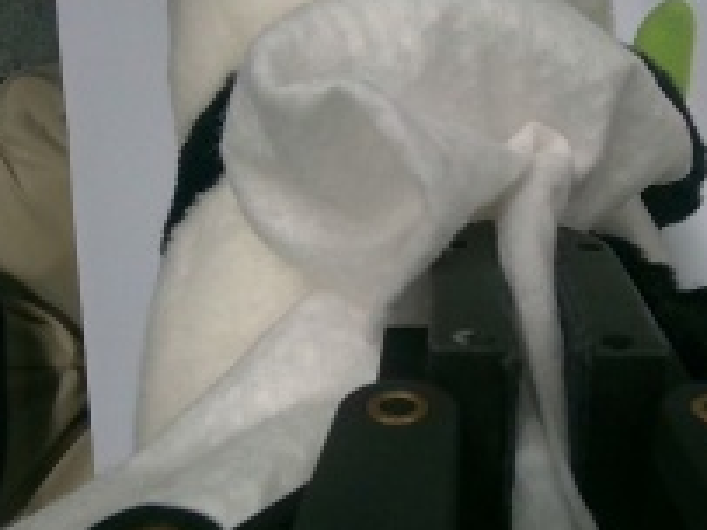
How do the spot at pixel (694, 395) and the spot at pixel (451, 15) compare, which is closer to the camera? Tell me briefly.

Pretty sure it's the spot at pixel (694, 395).

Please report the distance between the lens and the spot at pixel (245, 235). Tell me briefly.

Somewhere near 12.5 centimetres.

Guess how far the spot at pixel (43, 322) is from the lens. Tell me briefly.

It's about 39.5 centimetres away.

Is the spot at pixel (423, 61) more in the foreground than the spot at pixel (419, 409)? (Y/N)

N.

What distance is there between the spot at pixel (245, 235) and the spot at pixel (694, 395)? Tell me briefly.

Roughly 7.7 centimetres in a straight line.

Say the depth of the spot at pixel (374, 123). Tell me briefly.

Roughly 9.9 centimetres from the viewpoint.

